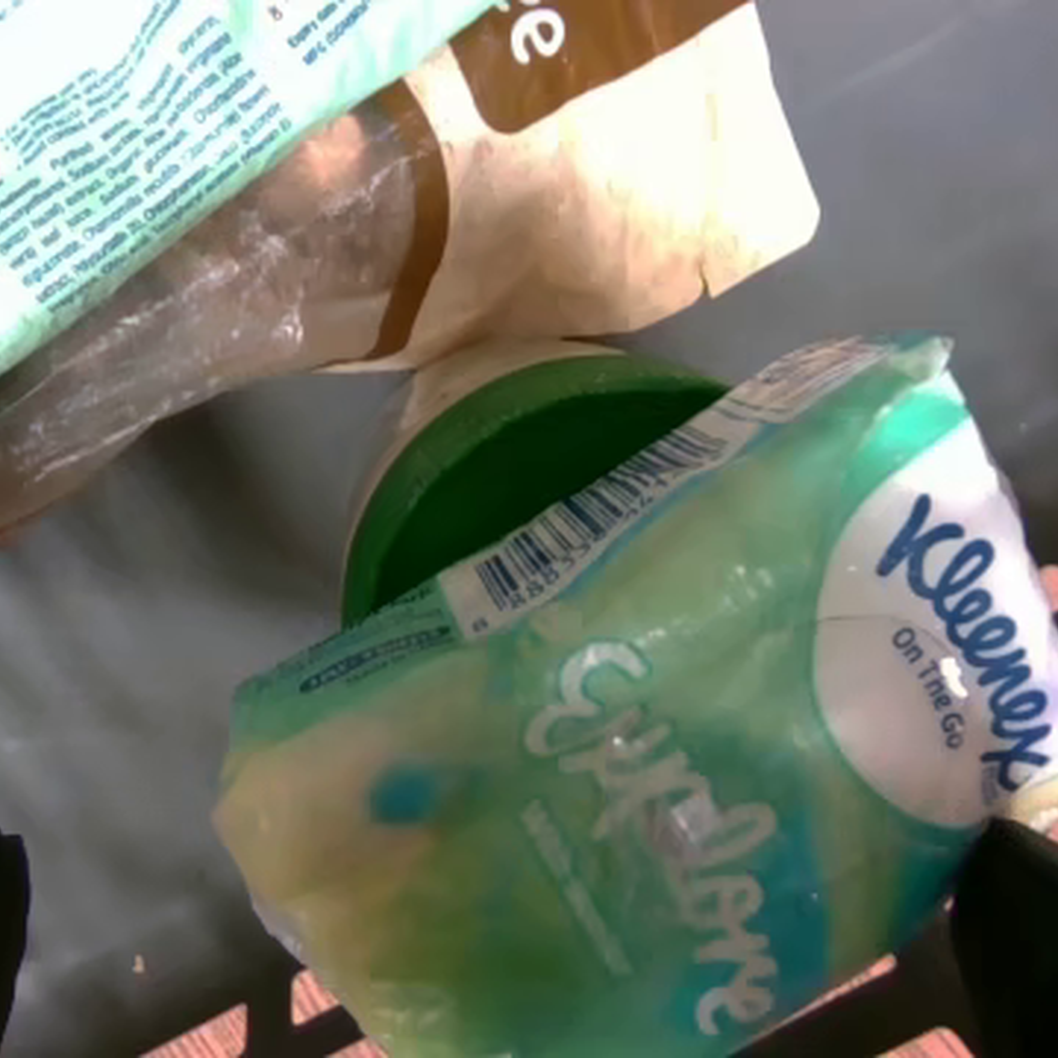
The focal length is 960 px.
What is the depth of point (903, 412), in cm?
8.1
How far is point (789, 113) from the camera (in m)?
0.180
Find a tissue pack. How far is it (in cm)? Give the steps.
Location: (700, 739)
Edges: (319, 971), (1023, 545)
Apparent span = √((1023 - 319)² + (971 - 545)²) = 823 px
Actual span ≈ 7.2 cm
Distance = focal length × actual span / apparent span = 960 × 7.2 / 823 = 8.4 cm
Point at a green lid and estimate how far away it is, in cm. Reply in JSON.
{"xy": [465, 474], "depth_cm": 10.3}
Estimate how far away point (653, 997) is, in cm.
8.5
